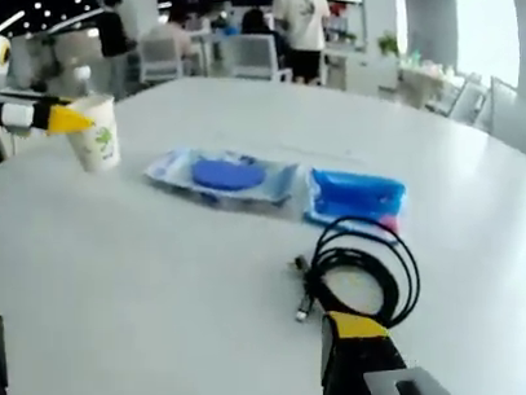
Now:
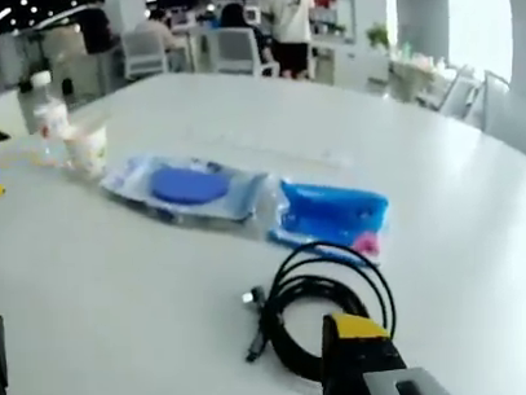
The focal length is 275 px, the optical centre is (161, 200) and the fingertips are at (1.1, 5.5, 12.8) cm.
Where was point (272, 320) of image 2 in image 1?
[318, 283]
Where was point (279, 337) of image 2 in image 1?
[326, 297]
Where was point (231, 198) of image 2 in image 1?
[269, 185]
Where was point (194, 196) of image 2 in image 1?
[233, 183]
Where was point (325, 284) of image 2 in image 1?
[354, 255]
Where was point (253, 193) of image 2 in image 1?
[288, 180]
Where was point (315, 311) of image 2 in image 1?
[352, 278]
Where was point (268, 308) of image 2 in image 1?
[312, 274]
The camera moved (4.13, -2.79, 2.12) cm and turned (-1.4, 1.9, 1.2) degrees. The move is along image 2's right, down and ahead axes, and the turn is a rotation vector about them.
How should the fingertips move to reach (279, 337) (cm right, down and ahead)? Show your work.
Match in image 1: (326, 297)
Lens distortion: too large to triangulate
Estimated depth ≈ 16.5 cm
Right of the camera ≈ 8.4 cm
Down from the camera ≈ 9.8 cm
From the fingertips = (right, down, depth) − fingertips = (8.4, 9.8, 16.5) − (1.1, 5.5, 12.8) = (7.3, 4.3, 3.7) cm
Between the fingers? no
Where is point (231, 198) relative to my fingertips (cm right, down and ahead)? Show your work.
Match in image 1: (269, 185)
Lens distortion: too large to triangulate
Estimated depth ≈ 32.1 cm
Right of the camera ≈ 8.4 cm
Down from the camera ≈ -0.1 cm
From the fingertips = (right, down, depth) − fingertips = (8.4, -0.1, 32.1) − (1.1, 5.5, 12.8) = (7.3, -5.6, 19.3) cm
Between the fingers? no
